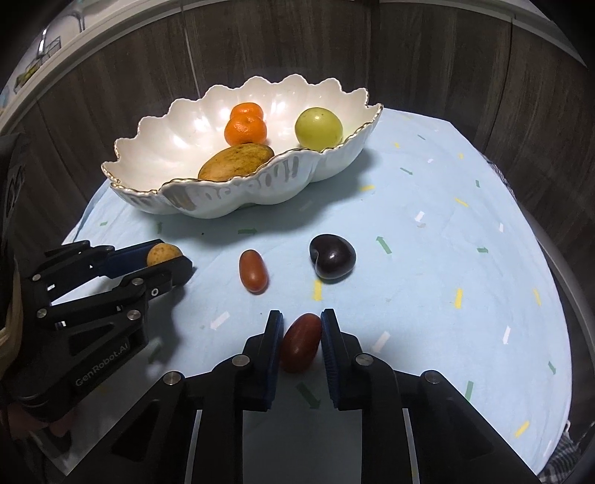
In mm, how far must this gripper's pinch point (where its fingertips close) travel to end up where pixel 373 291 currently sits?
47

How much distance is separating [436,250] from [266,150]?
0.532 ft

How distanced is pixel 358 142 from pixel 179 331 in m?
0.171

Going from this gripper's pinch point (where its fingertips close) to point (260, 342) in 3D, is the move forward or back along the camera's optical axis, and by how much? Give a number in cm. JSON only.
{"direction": "back", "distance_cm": 3.7}

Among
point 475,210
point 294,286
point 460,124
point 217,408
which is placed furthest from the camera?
point 460,124

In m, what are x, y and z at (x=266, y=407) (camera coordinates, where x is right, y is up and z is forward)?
(-0.012, -0.050, 0.063)

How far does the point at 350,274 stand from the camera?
0.145 metres

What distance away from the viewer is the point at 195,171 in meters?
0.219

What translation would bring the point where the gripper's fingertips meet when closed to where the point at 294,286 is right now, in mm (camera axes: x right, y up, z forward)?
(-5, 18, 13)

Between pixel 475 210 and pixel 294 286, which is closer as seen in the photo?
pixel 294 286

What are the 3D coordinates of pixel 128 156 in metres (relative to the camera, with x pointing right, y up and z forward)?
(-0.187, 0.108, 0.179)

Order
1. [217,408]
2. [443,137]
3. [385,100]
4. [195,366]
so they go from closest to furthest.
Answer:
[217,408], [195,366], [443,137], [385,100]

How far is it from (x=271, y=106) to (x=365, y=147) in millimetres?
149

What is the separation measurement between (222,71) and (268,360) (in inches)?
21.30

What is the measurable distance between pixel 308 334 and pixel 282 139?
0.744 feet

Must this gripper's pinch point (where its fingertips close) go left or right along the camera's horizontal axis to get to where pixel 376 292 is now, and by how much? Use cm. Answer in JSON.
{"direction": "right", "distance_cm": 4.6}

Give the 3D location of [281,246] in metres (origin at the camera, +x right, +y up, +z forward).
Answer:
(-0.014, 0.007, 0.162)

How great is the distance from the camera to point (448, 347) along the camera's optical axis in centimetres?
10.8

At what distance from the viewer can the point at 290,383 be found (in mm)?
107

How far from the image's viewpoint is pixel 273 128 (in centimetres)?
26.8

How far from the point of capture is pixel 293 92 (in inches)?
10.31

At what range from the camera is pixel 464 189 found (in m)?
0.192

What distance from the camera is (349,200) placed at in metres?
0.187

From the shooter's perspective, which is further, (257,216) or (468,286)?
(257,216)

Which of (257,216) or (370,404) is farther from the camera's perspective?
(257,216)

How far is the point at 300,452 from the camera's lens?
83 mm

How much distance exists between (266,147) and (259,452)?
0.729 feet
